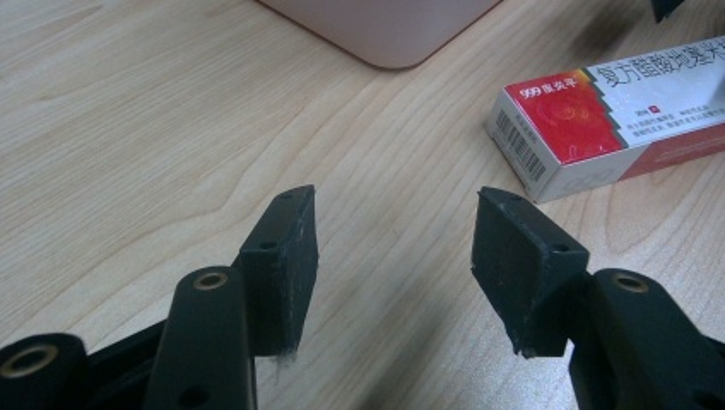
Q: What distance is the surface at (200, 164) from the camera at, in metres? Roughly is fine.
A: 0.15 m.
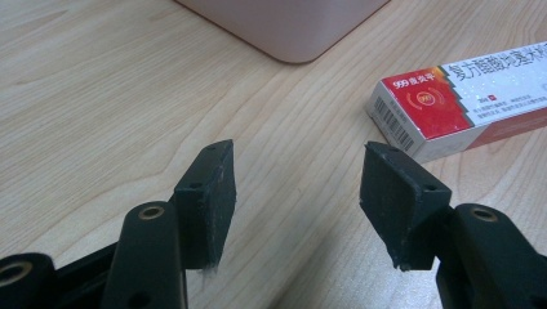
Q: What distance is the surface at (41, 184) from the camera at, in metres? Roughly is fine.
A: 0.13 m.
